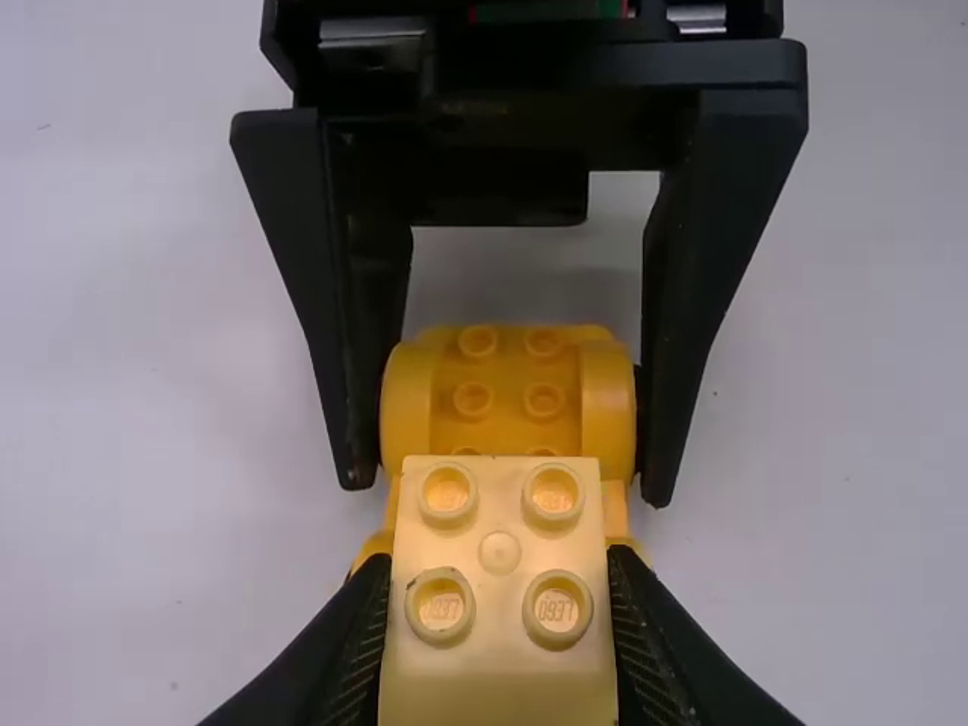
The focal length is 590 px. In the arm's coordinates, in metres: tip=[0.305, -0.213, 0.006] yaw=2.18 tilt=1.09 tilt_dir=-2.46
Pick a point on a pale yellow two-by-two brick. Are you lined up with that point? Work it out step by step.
Pale yellow two-by-two brick: pixel (499, 549)
Where the gripper would land if it went straight down: (500, 583)
Error right in the picture ≈ 0.002 m
Error up in the picture ≈ 0.001 m
Picture right, in the arm's axes = (cos(yaw), sin(yaw)) = (cos(2.18), sin(2.18)) = (-0.572, 0.820)
Picture up, in the arm's axes = (-sin(yaw), cos(yaw)) = (-0.820, -0.572)
Move = error right × picture right + error up × picture up = 0.002 × (-0.572, 0.820) + 0.001 × (-0.820, -0.572) = (-0.002, 0.001) m
New position = tip + move = (0.305, -0.213) + (-0.002, 0.001) = (0.303, -0.212) m
Distance to move = √((-0.002)² + 0.001²) = 0.002 m
Lined up (within 0.02 m)? 0.002 < 0.02, so yes
